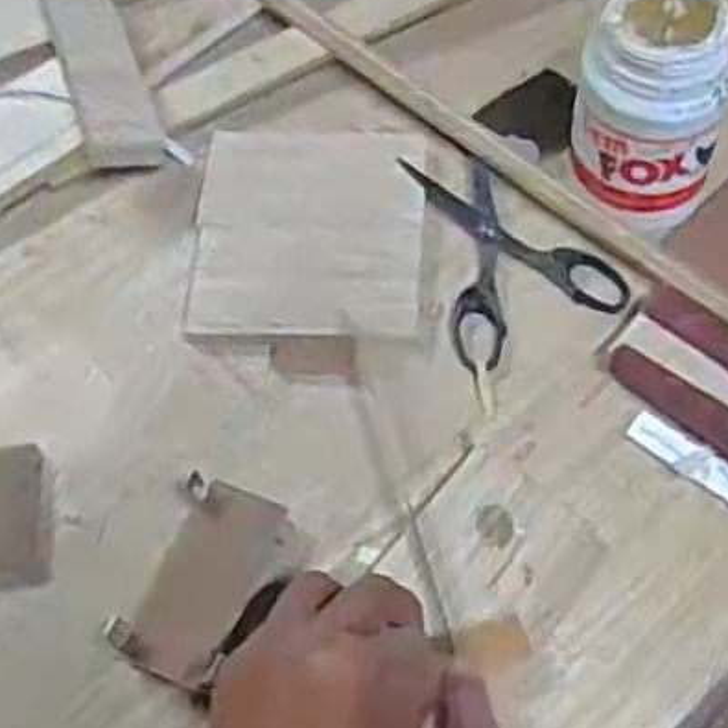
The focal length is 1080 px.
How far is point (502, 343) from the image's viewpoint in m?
0.57

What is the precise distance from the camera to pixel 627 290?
0.57 meters

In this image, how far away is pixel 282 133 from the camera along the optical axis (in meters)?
0.64

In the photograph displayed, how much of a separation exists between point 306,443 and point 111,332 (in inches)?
5.00

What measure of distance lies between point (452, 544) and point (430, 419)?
0.239 ft

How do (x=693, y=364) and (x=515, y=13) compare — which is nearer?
(x=693, y=364)

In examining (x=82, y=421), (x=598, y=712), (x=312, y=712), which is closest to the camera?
(x=312, y=712)

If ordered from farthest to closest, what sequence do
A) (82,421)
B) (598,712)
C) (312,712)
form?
1. (82,421)
2. (598,712)
3. (312,712)

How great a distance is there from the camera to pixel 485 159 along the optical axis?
0.62m

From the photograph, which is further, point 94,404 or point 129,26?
point 129,26

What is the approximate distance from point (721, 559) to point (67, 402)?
0.34 m

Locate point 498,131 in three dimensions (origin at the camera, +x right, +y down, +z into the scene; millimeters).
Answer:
(80, -138, 630)

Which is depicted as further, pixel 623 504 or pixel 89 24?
pixel 89 24

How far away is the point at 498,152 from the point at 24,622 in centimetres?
35.2

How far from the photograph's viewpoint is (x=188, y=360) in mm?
576

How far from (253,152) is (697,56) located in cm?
26.4

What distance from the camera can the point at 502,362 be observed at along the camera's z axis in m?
0.56

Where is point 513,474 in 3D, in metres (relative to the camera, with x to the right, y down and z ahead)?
(0.074, 0.054, 0.529)

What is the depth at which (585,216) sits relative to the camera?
1.943 ft

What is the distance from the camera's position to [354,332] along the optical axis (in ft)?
1.89

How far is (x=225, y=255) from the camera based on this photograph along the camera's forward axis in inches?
23.67

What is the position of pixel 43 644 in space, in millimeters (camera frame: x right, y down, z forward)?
(-145, 126, 510)

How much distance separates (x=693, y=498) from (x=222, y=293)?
0.878ft
